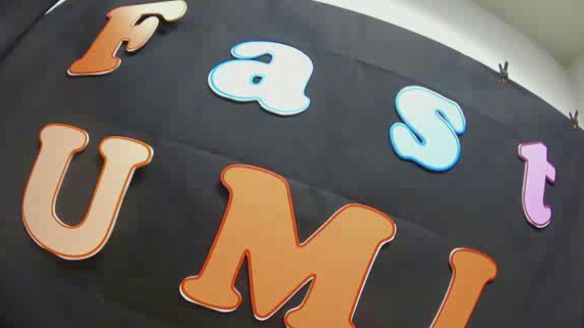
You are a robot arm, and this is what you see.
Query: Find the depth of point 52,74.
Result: 70.5 cm
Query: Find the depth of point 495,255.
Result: 73.7 cm
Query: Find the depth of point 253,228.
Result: 65.4 cm
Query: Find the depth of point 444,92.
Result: 86.7 cm
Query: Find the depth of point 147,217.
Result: 63.5 cm
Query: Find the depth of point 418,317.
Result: 64.7 cm
